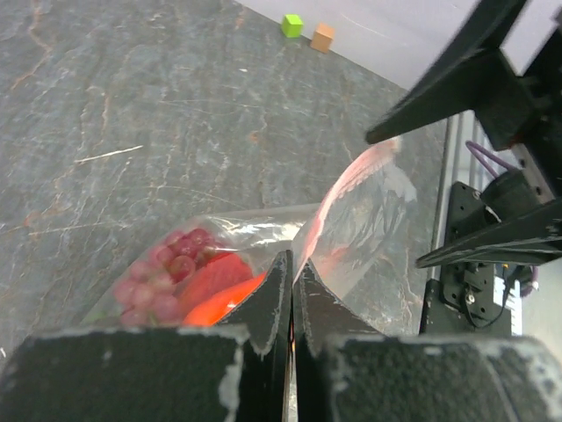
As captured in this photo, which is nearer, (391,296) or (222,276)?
(222,276)

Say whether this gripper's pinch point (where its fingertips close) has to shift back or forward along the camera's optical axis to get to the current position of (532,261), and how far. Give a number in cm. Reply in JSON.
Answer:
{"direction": "forward", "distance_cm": 6.7}

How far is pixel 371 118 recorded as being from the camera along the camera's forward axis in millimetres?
574

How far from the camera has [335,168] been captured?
1.644 feet

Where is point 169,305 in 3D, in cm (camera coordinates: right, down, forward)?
(-9.6, 8.1, 32.9)

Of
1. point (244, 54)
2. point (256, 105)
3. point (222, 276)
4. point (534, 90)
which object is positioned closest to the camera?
point (534, 90)

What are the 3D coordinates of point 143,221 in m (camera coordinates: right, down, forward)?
(-0.138, 0.011, 0.389)

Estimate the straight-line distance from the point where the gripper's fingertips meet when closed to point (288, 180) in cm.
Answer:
32.4

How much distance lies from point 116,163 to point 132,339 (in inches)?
16.50

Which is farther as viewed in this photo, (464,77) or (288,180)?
(288,180)

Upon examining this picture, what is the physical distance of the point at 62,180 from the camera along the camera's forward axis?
0.39 m

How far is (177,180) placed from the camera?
425 millimetres

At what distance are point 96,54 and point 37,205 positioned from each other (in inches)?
8.79

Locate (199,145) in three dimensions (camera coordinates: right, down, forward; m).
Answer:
(-0.096, -0.078, 0.457)

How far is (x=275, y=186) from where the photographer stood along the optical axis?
45.8cm

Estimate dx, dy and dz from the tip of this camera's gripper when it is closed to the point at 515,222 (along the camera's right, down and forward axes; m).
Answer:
(0.114, -0.013, 0.037)

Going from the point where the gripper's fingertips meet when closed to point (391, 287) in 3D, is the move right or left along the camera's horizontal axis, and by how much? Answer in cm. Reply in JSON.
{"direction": "right", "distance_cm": 12.2}

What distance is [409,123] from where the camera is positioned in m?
0.25

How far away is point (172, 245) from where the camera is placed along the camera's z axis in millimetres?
371

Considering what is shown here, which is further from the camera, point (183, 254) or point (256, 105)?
point (256, 105)

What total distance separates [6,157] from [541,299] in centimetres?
64.6

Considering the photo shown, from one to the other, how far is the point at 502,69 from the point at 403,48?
0.46 meters

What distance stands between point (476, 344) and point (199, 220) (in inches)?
15.24

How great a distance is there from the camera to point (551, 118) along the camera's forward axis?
0.20 m

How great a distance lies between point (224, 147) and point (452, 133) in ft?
1.26

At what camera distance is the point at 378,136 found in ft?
0.83

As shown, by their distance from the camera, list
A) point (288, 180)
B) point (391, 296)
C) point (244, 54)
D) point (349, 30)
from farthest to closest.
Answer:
point (349, 30) → point (244, 54) → point (288, 180) → point (391, 296)
